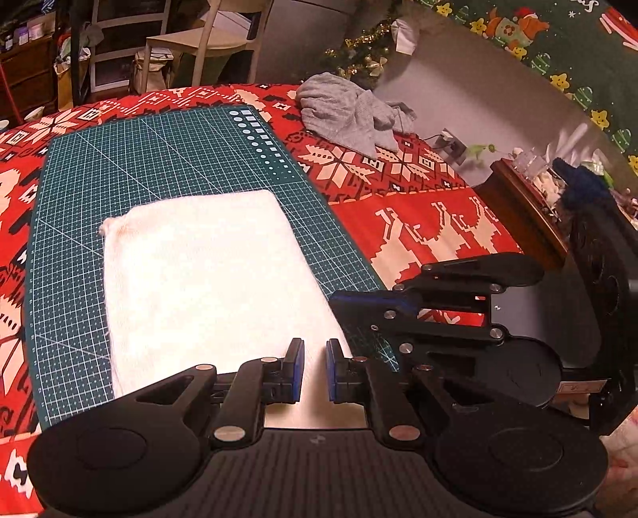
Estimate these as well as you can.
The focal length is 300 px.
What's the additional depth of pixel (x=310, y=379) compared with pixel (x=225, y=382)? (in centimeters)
6.6 cm

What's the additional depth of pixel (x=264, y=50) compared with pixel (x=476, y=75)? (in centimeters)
31.0 cm

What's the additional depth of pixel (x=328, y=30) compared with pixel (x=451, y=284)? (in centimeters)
102.9 cm

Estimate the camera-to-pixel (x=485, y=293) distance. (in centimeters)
16.0 cm

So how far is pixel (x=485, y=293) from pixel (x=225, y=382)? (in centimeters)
15.1 cm

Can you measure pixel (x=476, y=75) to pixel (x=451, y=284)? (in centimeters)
124.5 cm

